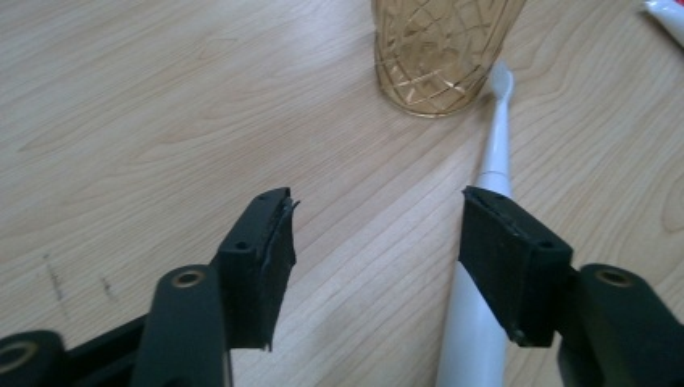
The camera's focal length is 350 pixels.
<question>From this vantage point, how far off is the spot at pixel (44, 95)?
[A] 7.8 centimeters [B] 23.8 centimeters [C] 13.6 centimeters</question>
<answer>[B] 23.8 centimeters</answer>
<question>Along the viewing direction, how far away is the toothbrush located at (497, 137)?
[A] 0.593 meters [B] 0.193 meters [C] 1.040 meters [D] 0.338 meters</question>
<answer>[B] 0.193 meters</answer>
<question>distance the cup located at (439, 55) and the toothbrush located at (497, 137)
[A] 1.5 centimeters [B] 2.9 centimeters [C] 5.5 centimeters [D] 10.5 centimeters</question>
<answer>[C] 5.5 centimeters</answer>
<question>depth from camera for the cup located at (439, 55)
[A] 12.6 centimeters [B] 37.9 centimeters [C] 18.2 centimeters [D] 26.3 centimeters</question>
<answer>[C] 18.2 centimeters</answer>
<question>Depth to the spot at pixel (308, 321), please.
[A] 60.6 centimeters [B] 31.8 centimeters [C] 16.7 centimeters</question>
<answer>[C] 16.7 centimeters</answer>
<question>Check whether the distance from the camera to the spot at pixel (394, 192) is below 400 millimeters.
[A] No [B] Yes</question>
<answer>[B] Yes</answer>
